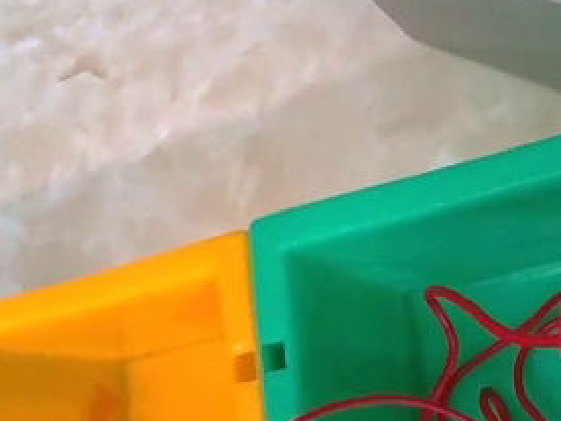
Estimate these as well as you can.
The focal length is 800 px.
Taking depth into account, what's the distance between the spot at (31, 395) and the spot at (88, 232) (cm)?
8.9cm
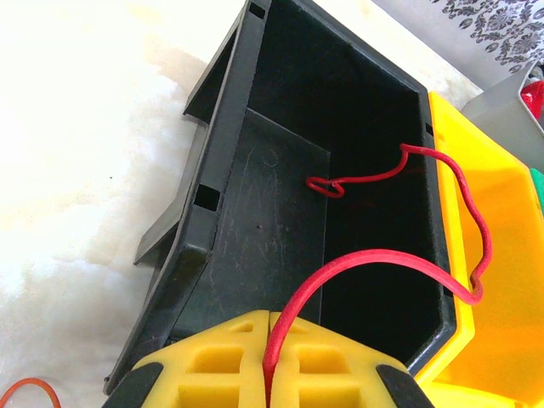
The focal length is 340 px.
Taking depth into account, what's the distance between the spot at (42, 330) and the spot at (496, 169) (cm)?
29.0cm
